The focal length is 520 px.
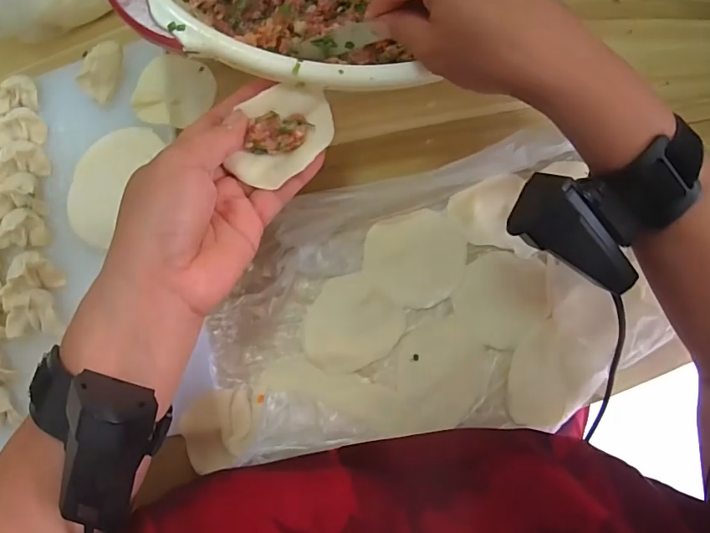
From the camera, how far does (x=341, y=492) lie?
231 mm

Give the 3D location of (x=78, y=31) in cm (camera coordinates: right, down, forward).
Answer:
(-25.1, -22.2, 39.2)

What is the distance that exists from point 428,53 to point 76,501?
0.268 metres

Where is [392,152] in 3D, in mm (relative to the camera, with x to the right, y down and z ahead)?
(28, -85, 381)

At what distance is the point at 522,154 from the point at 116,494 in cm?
31.1

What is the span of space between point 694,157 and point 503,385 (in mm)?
199

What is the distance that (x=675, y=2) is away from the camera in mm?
408

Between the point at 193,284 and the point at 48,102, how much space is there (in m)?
0.247

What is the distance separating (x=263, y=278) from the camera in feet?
1.133

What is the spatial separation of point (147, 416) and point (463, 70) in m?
0.211

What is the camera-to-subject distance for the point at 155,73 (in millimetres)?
360

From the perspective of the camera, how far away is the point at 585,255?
9.24 inches

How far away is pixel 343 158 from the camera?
38.1 cm

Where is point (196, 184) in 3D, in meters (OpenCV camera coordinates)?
(-0.076, -0.040, 0.239)

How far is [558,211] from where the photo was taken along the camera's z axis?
22.4 centimetres

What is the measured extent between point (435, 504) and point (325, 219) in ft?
0.635

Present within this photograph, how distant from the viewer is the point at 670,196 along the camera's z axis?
204 mm

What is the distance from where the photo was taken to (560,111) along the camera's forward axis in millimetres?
213
